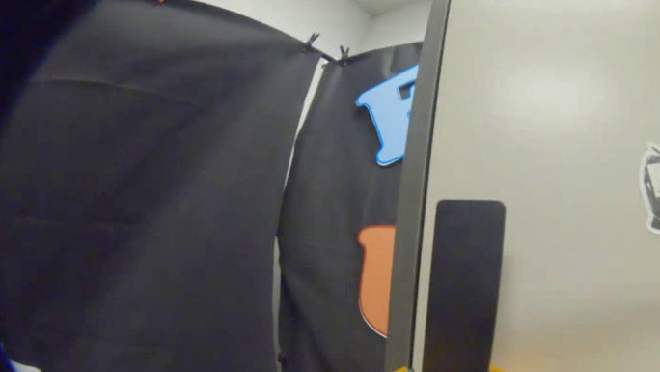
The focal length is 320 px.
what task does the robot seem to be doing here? Unclear, maybe opening or closing a door.
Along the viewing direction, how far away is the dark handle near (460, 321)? ~12.0 cm
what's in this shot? A pale panel that looks like an appliance or cabinet door with a dark recessed-looking strip, in front of black fabric hung with clips and partly hidden blue and orange letter-like cutouts.
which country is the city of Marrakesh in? Marrakesh is in Morocco.
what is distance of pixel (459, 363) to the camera ~11.3 cm
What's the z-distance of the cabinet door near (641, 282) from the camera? ~8.7 cm
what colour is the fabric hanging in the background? It's black.
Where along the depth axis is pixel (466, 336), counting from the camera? ~11.6 cm
